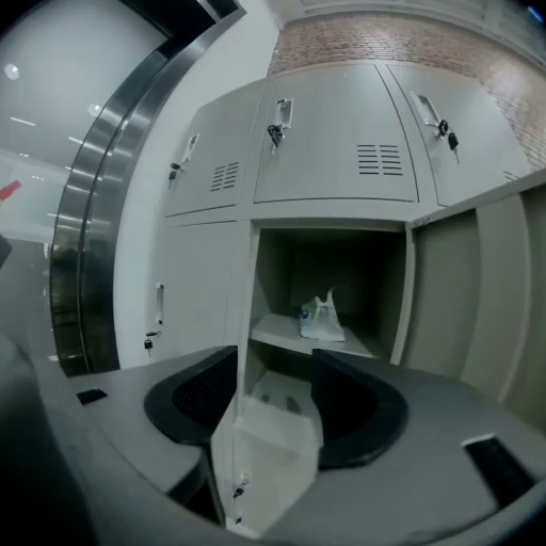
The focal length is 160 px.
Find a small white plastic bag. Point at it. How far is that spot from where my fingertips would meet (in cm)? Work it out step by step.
Where the fingertips would meet: pixel (269, 347), depth ≈ 10.7 cm
Small white plastic bag: pixel (321, 318), depth ≈ 32.2 cm
Ahead = object depth - fingertip depth = 32.2 - 10.7 = 21.5 cm
Right of the fingertips ≈ 9.5 cm
Down from the fingertips ≈ 4.4 cm
Straight-line distance = √(ahead² + right² + down²) = √(21.5² + 9.5² + 4.4²) = 23.9 cm
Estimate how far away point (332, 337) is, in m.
0.298
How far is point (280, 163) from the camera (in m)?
0.257
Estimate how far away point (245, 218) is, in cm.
27.6
